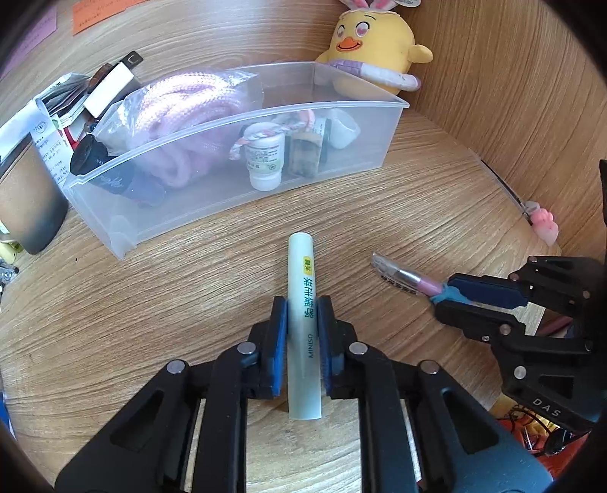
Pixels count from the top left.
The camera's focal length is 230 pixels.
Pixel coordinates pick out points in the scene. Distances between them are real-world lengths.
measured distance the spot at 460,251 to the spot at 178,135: 0.215m
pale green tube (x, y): 302,303
